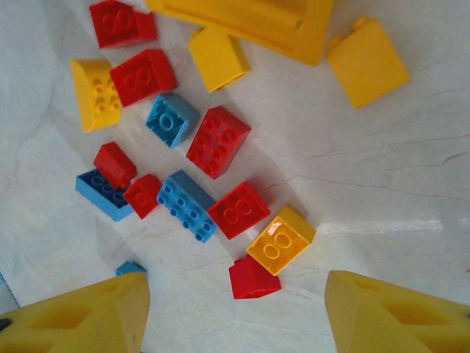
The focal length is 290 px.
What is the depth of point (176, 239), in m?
0.310
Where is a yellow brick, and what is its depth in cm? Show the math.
Pixel: (367, 62)
Edge pixels: (349, 33), (384, 94)
Apparent size = √((384 − 349)² + (94 − 33)²) = 70 px
Actual size ≈ 3.9 cm
Depth = focal length × actual size / apparent size = 290 × 3.9 / 70 = 16.2 cm
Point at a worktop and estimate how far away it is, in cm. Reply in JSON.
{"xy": [382, 191], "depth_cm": 19.4}
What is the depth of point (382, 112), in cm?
17.7
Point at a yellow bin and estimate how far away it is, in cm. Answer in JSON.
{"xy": [250, 18], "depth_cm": 15.4}
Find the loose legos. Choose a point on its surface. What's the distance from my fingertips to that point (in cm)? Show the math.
Where the fingertips would meet: pixel (236, 286), depth ≈ 9.3 cm
Loose legos: pixel (218, 140), depth ≈ 21.9 cm
Ahead = object depth − fingertip depth = 21.9 − 9.3 = 12.6 cm
Right of the fingertips ≈ -1.1 cm
Down from the fingertips ≈ -6.3 cm
Distance = √(ahead² + right² + down²) = √(12.6² + (-1.1)² + (-6.3)²) = 14.1 cm
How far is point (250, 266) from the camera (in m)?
0.251
